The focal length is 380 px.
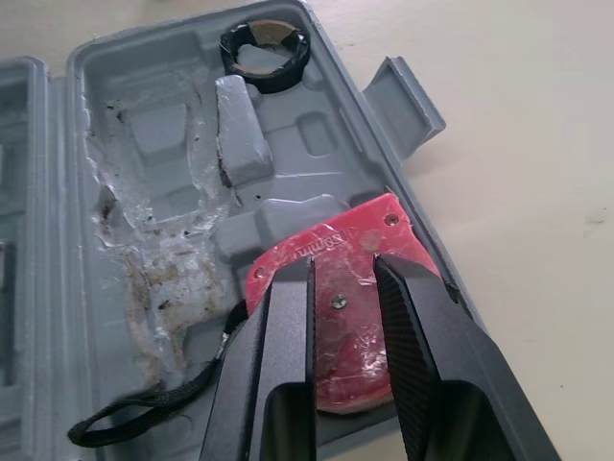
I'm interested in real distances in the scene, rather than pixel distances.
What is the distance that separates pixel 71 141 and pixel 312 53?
0.12 meters

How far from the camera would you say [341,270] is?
120 millimetres

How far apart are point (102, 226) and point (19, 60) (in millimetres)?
98

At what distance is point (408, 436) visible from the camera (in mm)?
75

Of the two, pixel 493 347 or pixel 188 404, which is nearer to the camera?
pixel 493 347

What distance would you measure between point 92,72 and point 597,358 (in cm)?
24.4

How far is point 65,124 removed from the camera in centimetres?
16.5

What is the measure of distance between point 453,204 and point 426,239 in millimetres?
39

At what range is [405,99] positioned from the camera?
0.469 feet

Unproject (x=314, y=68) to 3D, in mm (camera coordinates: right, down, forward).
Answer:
(2, -78, 182)

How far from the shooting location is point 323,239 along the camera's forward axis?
12.5 centimetres

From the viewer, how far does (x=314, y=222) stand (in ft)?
0.46

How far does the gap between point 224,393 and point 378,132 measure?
0.395 feet

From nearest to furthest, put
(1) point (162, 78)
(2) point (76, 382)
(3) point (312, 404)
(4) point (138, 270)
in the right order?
(3) point (312, 404) < (2) point (76, 382) < (4) point (138, 270) < (1) point (162, 78)

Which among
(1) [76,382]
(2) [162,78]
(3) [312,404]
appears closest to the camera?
(3) [312,404]

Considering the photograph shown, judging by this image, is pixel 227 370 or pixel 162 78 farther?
pixel 162 78

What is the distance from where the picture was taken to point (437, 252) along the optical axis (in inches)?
4.99

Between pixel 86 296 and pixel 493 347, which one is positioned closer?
pixel 493 347

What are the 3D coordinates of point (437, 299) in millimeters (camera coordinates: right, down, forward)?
(25, 14, 75)

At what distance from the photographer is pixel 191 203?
15.8cm

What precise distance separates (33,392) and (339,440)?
9.2 centimetres

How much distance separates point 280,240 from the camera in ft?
0.45

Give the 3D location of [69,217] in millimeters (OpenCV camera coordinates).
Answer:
(-90, -5, 141)
